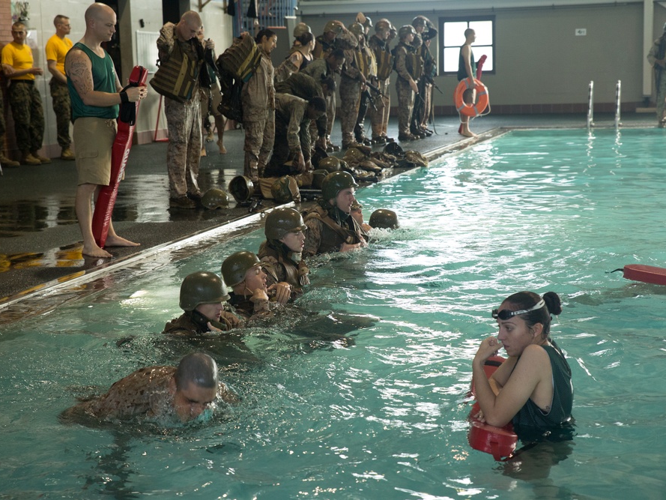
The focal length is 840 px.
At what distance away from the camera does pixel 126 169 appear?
17.0 meters

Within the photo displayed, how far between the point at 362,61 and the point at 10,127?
26.4 ft

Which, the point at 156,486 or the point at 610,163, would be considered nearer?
the point at 156,486

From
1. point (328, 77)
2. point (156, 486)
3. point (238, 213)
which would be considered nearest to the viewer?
point (156, 486)

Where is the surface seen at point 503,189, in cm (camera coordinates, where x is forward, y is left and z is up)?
(1472, -298, 106)

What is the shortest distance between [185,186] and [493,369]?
25.1ft

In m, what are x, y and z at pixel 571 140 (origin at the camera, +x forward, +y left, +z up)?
(23.04, -6.51, 2.99)

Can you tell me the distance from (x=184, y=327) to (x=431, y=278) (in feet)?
10.4

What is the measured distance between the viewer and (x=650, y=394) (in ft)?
17.9

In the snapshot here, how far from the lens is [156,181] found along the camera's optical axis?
15.2 m

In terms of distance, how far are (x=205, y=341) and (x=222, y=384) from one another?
961mm

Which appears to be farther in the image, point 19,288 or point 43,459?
point 19,288

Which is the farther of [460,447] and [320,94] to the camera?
[320,94]

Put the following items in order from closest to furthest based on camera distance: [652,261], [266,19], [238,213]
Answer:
[652,261]
[238,213]
[266,19]

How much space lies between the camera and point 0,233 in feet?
32.5

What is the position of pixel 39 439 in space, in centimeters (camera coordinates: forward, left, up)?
(467, 163, -105)

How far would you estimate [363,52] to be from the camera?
20.0 m

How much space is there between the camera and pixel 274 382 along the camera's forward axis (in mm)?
5541

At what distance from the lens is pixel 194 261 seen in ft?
29.0

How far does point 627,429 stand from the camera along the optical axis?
16.2 ft

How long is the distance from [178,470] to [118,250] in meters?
5.01

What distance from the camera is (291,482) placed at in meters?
4.26

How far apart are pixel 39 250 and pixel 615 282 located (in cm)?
598
